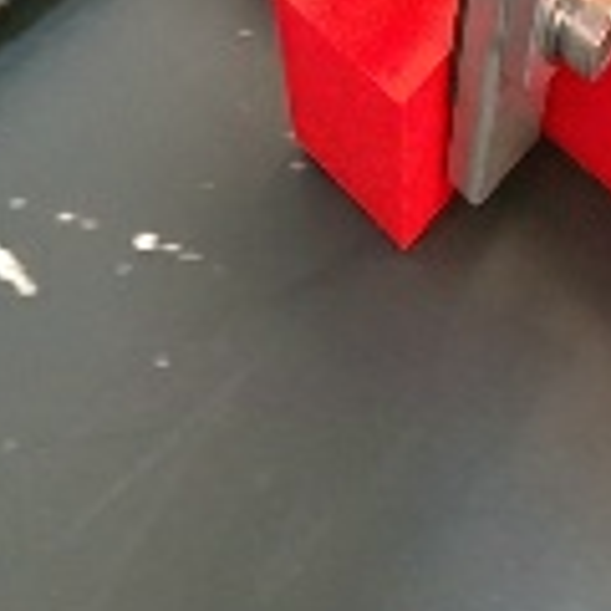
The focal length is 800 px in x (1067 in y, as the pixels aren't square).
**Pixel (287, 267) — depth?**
14.6 centimetres

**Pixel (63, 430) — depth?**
13.8 centimetres

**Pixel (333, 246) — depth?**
14.7 centimetres

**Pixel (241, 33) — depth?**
17.4 centimetres

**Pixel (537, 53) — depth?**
12.2 centimetres

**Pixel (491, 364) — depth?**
13.3 centimetres

